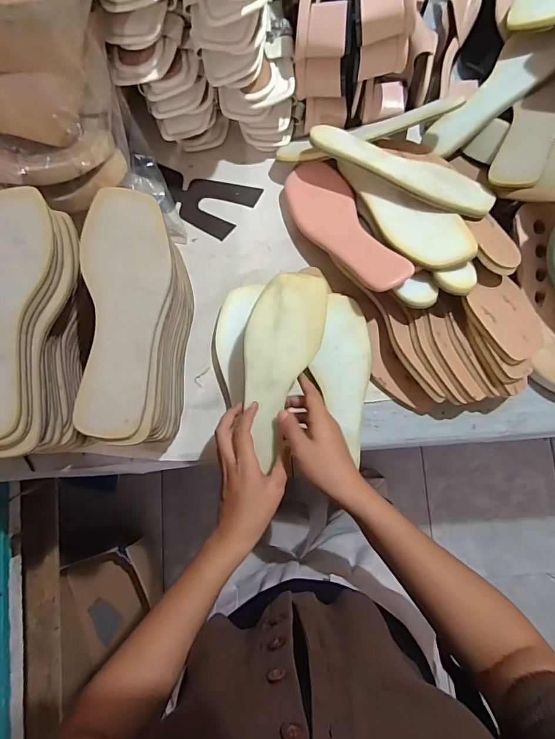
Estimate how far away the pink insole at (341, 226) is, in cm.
53.1
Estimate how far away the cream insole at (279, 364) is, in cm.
46.3
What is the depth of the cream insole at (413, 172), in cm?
50.6
